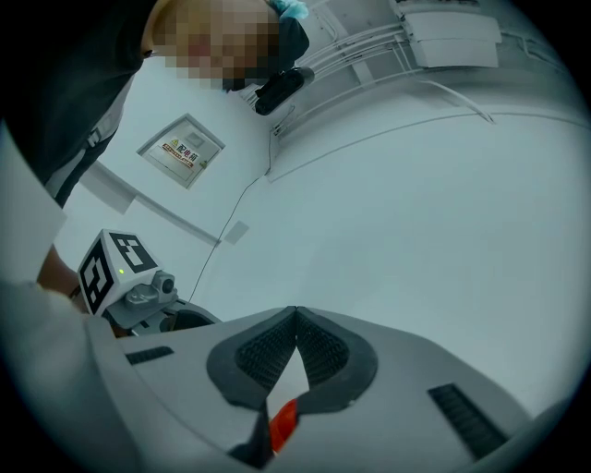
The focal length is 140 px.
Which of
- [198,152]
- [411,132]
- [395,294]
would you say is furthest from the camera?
[198,152]

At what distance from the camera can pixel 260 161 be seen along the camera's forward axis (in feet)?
4.255

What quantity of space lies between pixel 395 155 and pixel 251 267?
94.2cm

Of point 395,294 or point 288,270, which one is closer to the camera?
point 395,294

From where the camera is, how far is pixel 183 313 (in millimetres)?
134

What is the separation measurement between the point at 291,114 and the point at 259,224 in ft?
4.555

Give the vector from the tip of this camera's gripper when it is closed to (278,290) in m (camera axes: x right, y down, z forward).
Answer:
(-0.075, 0.177, 0.463)

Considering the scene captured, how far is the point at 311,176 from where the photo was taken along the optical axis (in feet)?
2.738

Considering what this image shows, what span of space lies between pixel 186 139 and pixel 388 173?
1384mm

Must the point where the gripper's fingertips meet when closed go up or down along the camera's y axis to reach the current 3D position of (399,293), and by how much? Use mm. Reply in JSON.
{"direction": "down", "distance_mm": 104}

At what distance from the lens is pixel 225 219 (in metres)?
0.976

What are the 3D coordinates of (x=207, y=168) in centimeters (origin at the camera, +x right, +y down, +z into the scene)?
(-69.9, -52.6, 90.7)

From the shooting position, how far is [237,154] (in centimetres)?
111.2

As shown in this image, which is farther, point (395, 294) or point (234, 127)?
point (234, 127)

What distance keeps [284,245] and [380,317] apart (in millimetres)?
501

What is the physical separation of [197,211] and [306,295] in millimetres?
889

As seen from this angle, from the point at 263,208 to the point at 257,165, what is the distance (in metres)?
0.558

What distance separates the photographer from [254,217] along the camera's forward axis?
3.415 feet

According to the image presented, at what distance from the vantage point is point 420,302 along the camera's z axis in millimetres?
275

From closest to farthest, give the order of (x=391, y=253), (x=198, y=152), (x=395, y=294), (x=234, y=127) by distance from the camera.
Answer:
(x=395, y=294)
(x=391, y=253)
(x=198, y=152)
(x=234, y=127)

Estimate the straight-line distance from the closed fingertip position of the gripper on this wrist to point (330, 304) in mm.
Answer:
374

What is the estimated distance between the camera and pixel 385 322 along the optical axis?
30.7 centimetres

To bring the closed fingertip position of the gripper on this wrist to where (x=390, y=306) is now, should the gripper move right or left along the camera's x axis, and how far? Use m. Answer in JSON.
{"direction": "right", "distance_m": 0.262}

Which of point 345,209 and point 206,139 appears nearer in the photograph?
point 345,209

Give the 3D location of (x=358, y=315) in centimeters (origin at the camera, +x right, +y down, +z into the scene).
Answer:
(17.9, 23.1, 35.7)

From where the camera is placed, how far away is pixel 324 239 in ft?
1.827

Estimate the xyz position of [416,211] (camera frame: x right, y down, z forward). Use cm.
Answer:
(39.9, -8.5, 38.0)
